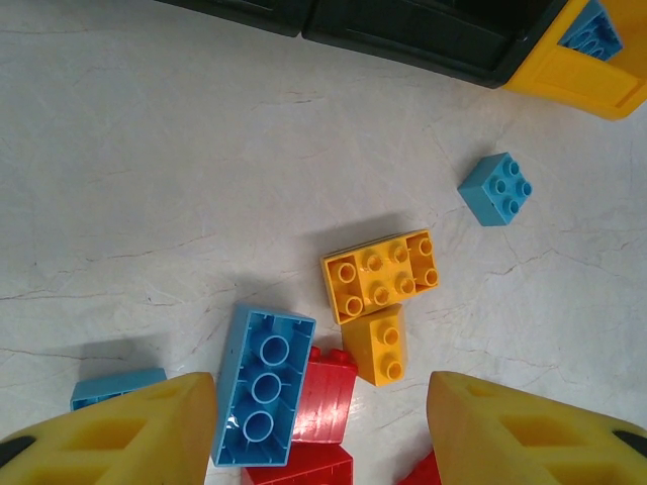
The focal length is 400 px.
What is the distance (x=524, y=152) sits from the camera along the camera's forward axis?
27.0 centimetres

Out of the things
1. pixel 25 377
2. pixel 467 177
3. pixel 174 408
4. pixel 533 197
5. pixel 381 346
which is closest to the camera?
pixel 174 408

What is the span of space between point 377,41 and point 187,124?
9.3cm

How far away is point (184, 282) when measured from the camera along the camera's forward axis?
17.3 cm

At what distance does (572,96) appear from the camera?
0.24m

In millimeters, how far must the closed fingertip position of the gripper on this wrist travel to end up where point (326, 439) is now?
111

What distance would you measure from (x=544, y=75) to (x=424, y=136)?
7.3cm

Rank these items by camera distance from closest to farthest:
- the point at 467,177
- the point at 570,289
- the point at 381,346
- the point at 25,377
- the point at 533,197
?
the point at 25,377 → the point at 381,346 → the point at 467,177 → the point at 533,197 → the point at 570,289

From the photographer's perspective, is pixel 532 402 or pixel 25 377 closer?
pixel 532 402

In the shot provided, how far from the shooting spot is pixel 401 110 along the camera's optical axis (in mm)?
224

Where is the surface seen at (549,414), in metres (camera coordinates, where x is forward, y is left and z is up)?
(0.069, -0.041, -0.030)

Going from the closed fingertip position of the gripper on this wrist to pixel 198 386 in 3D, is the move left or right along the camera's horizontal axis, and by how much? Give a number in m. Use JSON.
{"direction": "left", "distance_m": 0.025}

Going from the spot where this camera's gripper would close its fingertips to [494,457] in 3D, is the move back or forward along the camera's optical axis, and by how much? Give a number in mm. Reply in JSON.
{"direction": "back", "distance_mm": 33}

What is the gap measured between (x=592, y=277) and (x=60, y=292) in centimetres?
35.0

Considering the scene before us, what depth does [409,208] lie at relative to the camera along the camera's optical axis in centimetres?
22.6

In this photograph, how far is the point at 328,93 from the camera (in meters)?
0.20

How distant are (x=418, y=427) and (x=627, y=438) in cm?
18.7

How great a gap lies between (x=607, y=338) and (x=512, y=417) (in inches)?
12.60

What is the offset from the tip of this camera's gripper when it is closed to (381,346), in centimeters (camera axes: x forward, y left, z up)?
(9.1, -2.9, -1.2)

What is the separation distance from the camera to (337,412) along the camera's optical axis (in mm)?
189

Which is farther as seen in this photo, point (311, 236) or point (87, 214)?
point (311, 236)

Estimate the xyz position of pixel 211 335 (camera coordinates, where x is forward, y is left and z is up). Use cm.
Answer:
(17.8, 4.8, -4.1)

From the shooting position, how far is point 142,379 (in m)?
0.15

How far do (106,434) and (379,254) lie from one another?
5.71 inches

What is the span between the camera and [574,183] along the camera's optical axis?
29.5 centimetres

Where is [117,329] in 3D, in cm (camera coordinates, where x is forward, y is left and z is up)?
(16.1, 8.2, -3.5)
